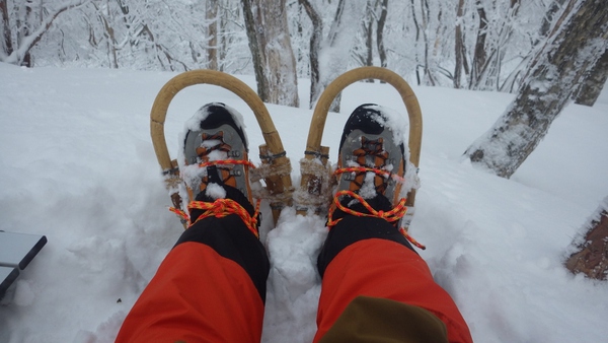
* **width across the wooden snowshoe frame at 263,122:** 24.1 centimeters
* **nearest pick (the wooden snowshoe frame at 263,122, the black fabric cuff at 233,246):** the black fabric cuff
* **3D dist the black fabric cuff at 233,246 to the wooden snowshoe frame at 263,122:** 23.5 centimeters
